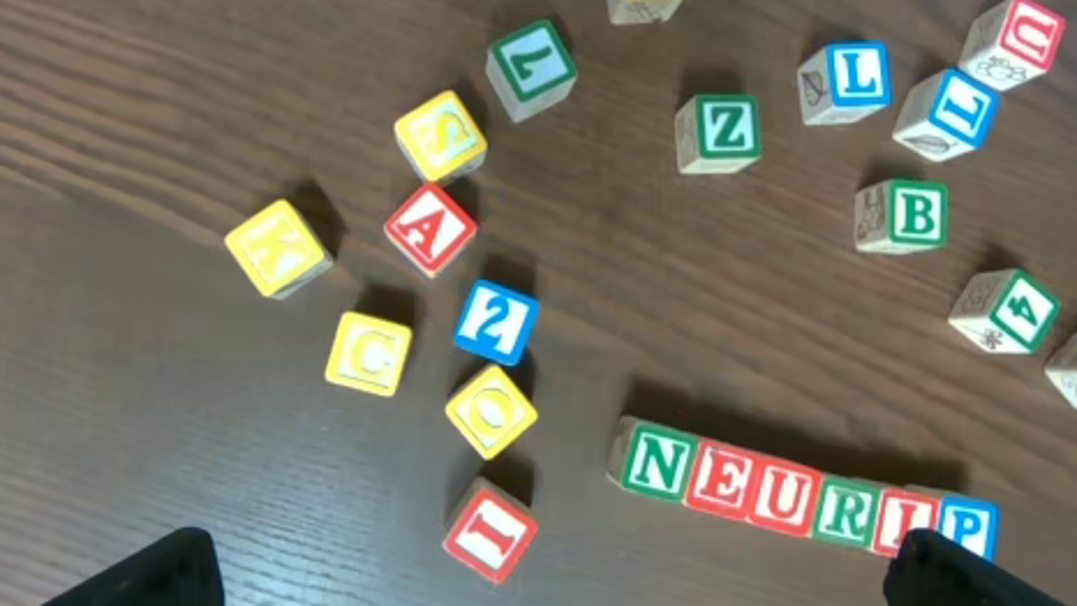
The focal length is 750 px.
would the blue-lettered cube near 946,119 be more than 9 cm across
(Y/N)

N

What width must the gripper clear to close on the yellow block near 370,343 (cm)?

~3 cm

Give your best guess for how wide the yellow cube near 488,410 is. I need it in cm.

~3 cm

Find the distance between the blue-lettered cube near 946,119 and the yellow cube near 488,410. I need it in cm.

~25 cm

